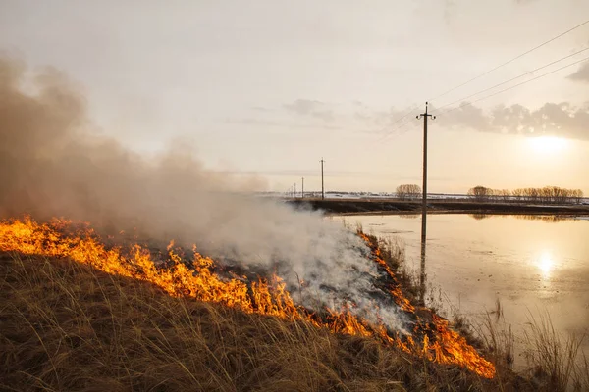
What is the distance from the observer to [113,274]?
8.74m

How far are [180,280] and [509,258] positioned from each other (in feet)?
64.0

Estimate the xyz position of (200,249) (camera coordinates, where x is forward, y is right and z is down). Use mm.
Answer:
(12594, -3692, 2107)

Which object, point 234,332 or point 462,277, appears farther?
point 462,277

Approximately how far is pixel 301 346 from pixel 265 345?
61cm

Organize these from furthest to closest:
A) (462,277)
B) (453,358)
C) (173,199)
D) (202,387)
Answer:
(173,199) → (462,277) → (453,358) → (202,387)

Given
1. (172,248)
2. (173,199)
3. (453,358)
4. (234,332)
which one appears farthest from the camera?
(173,199)

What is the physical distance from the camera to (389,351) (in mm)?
5863

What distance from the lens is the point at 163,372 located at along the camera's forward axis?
4.28m

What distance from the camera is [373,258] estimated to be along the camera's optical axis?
1576cm

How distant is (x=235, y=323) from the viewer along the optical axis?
6.16 meters

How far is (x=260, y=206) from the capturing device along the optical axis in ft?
74.2

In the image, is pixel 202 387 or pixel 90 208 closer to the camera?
pixel 202 387

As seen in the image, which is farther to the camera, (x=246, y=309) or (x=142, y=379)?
(x=246, y=309)

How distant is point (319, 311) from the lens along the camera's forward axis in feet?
29.2

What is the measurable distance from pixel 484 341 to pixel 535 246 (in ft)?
65.0

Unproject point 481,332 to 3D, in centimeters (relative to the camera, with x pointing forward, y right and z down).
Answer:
(884, 517, 379)

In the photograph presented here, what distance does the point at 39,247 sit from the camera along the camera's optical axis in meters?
10.5

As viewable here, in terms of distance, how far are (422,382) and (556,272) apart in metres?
16.1

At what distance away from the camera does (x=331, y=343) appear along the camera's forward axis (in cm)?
574

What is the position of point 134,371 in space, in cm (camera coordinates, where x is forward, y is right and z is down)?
(416, -207, 229)

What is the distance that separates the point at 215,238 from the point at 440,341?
940cm

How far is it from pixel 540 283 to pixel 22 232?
69.0 ft
